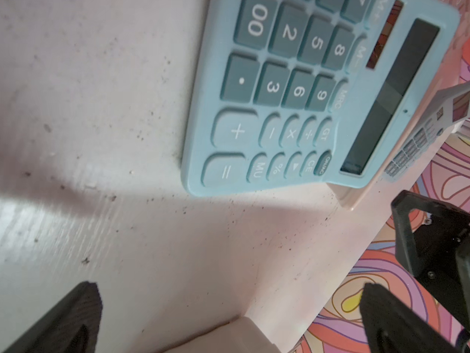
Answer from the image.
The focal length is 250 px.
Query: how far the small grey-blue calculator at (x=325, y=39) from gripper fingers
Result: Around 0.110 meters.
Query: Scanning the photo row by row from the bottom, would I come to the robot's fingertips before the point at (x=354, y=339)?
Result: No.
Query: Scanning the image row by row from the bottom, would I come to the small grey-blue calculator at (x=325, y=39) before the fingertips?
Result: No.
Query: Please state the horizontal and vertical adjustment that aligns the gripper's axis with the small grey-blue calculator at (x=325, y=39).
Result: 0.038 meters to the right, 0.081 meters up.
